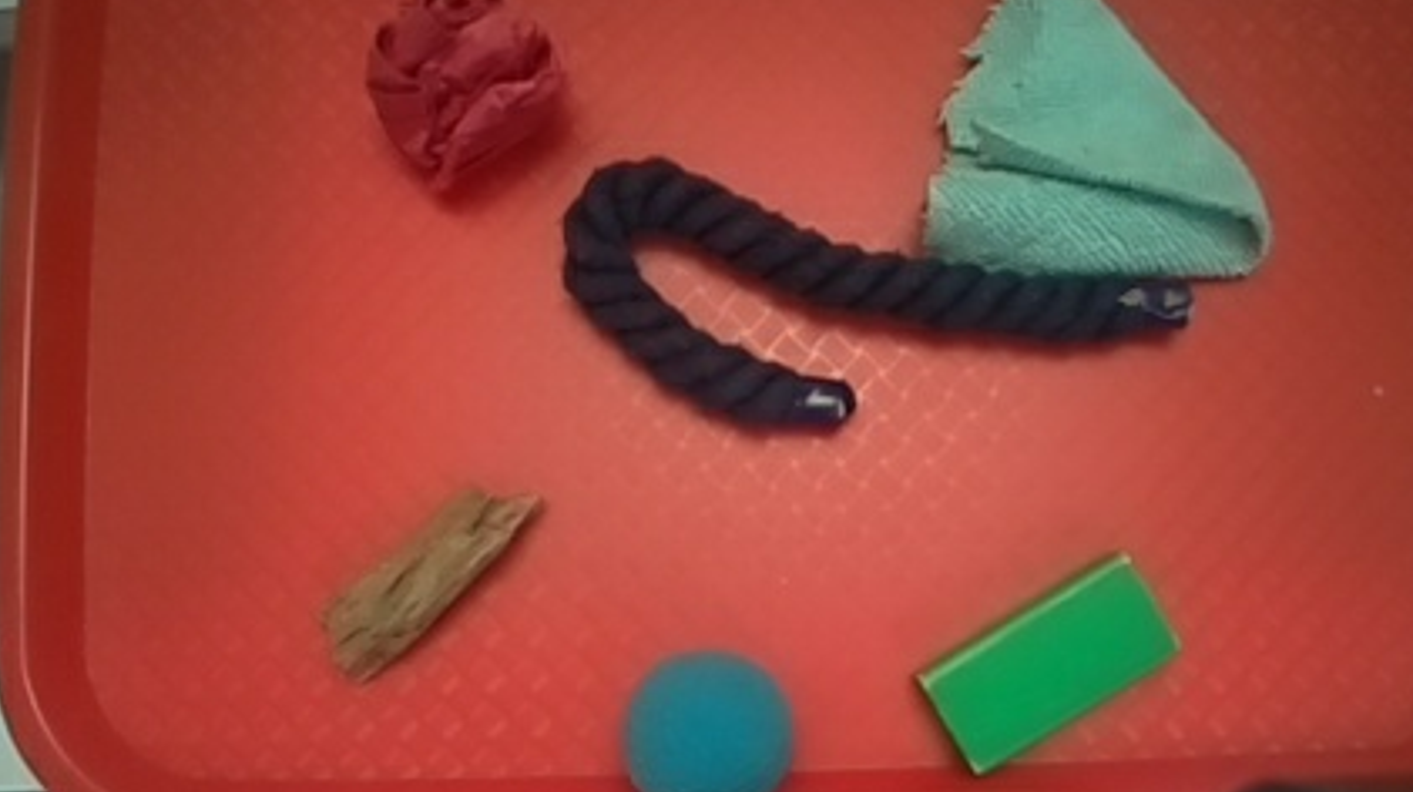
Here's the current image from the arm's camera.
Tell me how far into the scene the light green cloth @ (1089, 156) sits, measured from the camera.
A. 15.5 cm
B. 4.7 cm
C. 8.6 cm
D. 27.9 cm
D.
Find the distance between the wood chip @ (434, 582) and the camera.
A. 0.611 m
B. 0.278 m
B.
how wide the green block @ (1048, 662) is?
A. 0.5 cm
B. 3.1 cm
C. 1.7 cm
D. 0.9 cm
B.
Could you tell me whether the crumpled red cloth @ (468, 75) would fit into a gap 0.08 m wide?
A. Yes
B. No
A.
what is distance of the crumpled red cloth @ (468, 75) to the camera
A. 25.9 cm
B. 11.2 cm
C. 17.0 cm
A.
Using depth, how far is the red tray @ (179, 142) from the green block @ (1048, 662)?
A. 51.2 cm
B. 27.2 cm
B.
